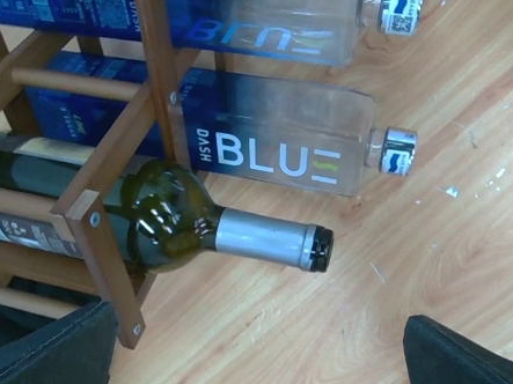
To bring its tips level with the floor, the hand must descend 31.2cm.
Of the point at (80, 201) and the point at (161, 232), the point at (161, 232) is lower.
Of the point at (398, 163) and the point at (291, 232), the point at (291, 232) is higher.
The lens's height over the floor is 45.6cm.
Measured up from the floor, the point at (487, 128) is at 0.0cm.
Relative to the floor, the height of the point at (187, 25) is 14.8cm.
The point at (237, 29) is 14.9cm above the floor.
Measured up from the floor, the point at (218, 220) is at 16.5cm.
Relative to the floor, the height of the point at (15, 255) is 15.9cm.
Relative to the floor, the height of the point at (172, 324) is 0.0cm.
